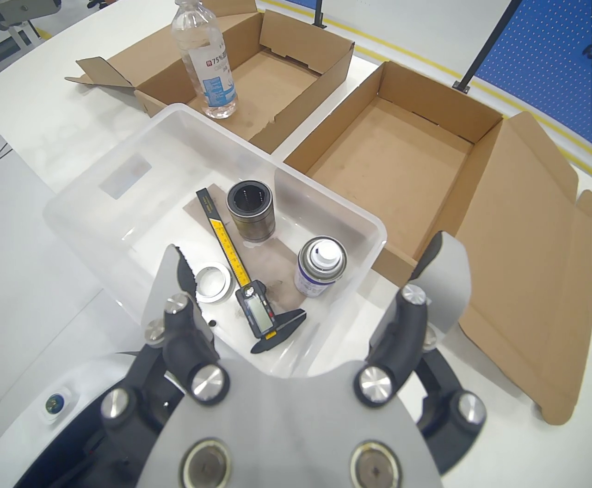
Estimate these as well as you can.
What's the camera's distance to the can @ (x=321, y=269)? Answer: 0.182 metres.
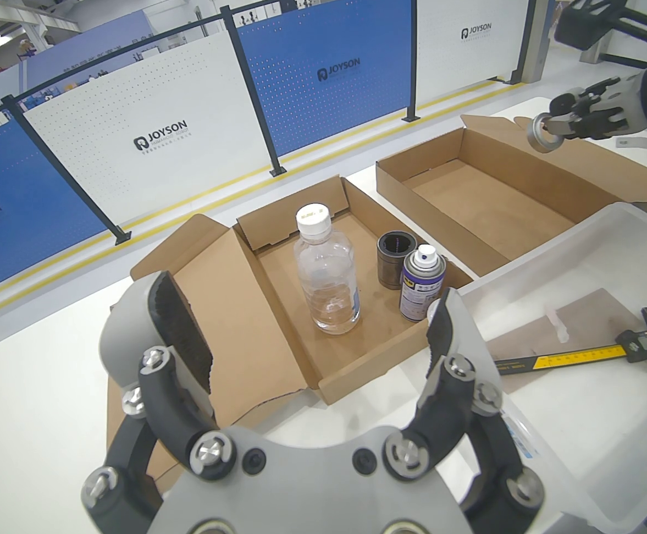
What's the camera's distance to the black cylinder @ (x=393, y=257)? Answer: 0.339 metres.
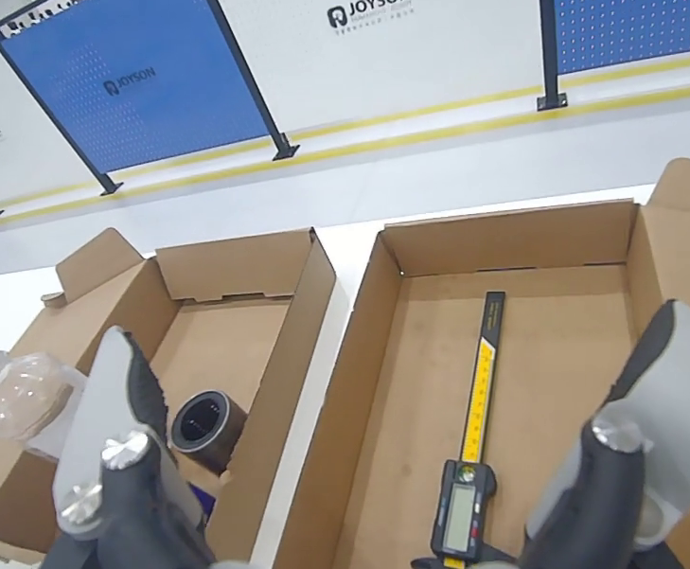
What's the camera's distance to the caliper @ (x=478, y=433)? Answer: 0.313 metres.
